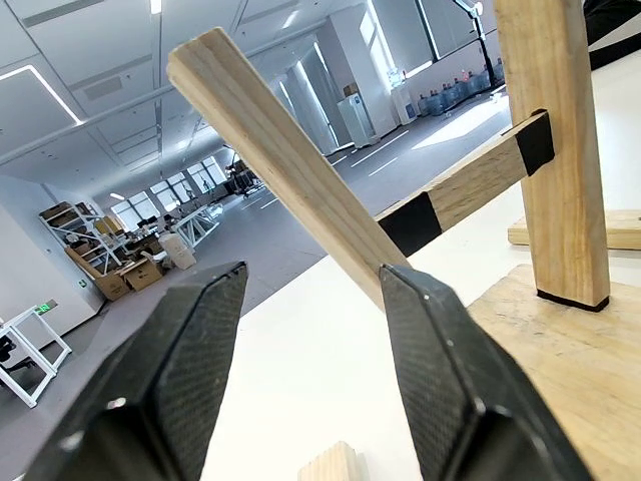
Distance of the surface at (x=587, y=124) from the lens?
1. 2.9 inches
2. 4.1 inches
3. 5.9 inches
3
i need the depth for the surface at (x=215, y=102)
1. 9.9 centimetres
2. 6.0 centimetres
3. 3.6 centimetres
1
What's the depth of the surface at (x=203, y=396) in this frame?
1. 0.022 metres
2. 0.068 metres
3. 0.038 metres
2
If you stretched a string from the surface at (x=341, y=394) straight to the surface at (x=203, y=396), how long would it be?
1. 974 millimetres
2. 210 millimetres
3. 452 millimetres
2
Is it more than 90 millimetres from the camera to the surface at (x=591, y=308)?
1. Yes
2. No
1
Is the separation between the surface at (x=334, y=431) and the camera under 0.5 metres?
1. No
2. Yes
2
